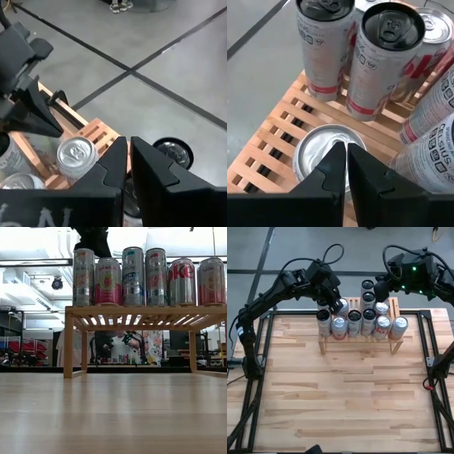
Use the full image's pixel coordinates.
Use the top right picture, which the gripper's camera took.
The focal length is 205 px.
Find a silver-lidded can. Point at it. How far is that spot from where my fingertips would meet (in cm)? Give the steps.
Where the fingertips would meet: at (346, 151), depth ~ 11.0 cm
Silver-lidded can: at (316, 151), depth ~ 15.6 cm
Ahead = object depth - fingertip depth = 15.6 - 11.0 = 4.6 cm
Right of the fingertips ~ -1.9 cm
Down from the fingertips ~ 0.9 cm
Distance = sqrt(ahead**2 + right**2 + down**2) = sqrt(4.6**2 + (-1.9)**2 + 0.9**2) = 5.1 cm
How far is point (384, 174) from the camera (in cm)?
6.9
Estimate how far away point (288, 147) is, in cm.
28.2
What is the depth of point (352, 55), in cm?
23.0
